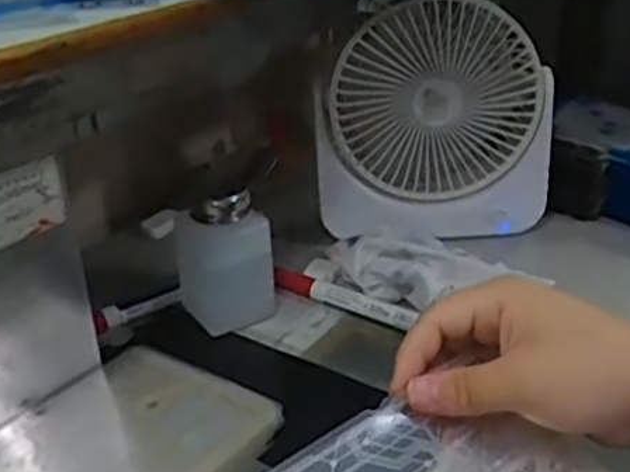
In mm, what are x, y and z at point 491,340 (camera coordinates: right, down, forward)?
(87, 51, 389)

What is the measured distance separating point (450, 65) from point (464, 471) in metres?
0.341

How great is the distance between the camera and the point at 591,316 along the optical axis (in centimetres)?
36.2

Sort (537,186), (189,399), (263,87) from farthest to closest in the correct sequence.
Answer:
(263,87) → (537,186) → (189,399)

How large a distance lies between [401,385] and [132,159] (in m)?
0.449

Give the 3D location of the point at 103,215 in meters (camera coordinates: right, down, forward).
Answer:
(-0.189, -0.018, 0.752)

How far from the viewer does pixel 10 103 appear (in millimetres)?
318

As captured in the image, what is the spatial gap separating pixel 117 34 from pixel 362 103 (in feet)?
1.021

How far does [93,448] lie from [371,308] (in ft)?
0.687

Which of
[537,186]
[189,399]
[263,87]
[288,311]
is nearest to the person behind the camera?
[189,399]

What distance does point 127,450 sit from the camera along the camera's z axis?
1.532 feet

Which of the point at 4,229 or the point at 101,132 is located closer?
the point at 4,229

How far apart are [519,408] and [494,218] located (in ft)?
1.118

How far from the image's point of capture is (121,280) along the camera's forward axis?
0.676 m

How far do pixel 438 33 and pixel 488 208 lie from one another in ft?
0.533

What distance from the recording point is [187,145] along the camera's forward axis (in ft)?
2.656

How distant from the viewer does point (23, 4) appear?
35.7 cm

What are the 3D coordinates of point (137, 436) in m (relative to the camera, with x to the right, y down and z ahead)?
(-0.101, 0.115, 0.478)

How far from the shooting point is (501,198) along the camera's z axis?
67.2 centimetres

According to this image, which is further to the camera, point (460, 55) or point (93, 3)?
point (460, 55)

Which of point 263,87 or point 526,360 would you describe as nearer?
point 526,360

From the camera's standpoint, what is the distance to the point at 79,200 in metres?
0.737

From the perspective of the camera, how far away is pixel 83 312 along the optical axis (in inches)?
20.12
